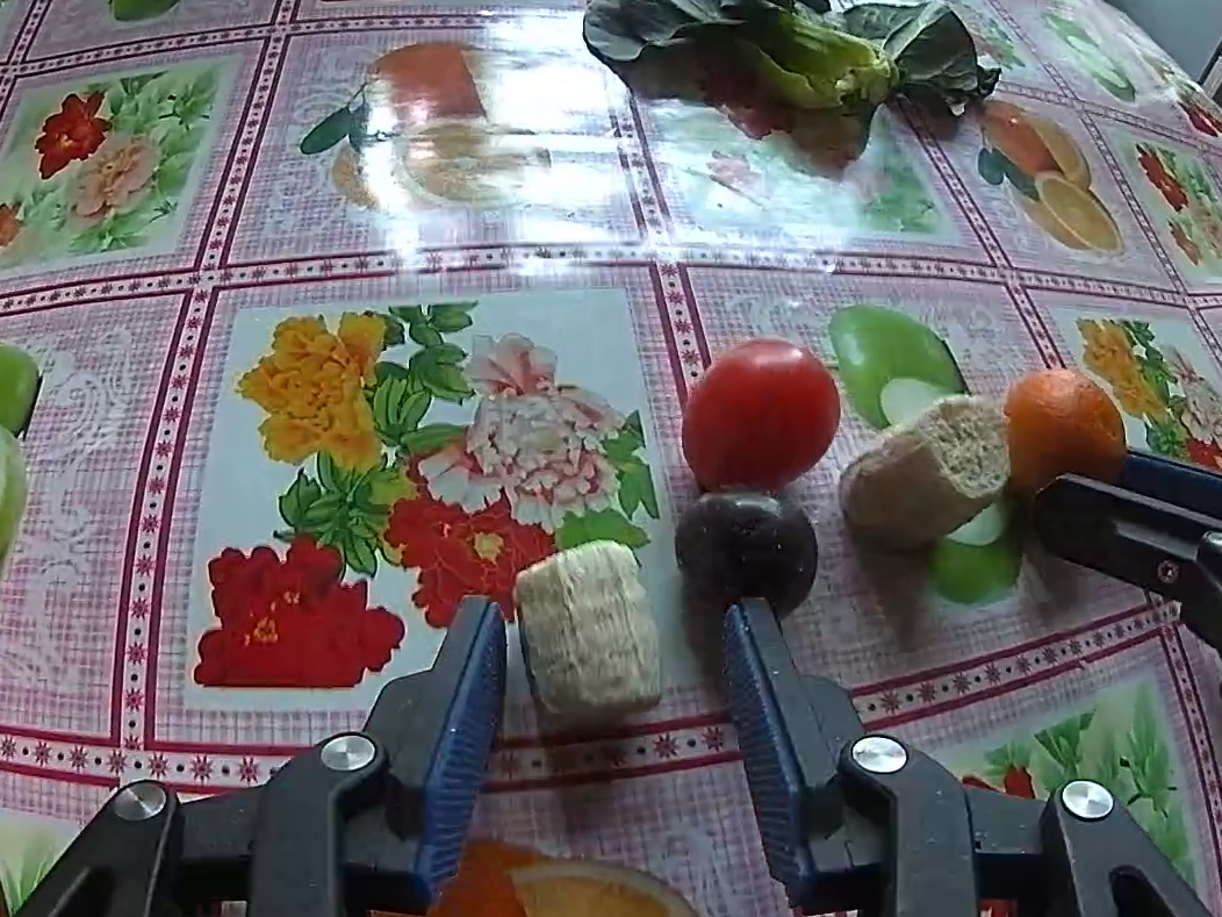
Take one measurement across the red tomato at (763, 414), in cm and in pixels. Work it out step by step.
Actual span ~ 3.2 cm
Opposite edges: (684, 414), (839, 414)
Span in pixels = 839 - 684 = 155 px
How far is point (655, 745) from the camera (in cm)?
12.1
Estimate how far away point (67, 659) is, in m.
0.11
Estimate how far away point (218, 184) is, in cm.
18.2
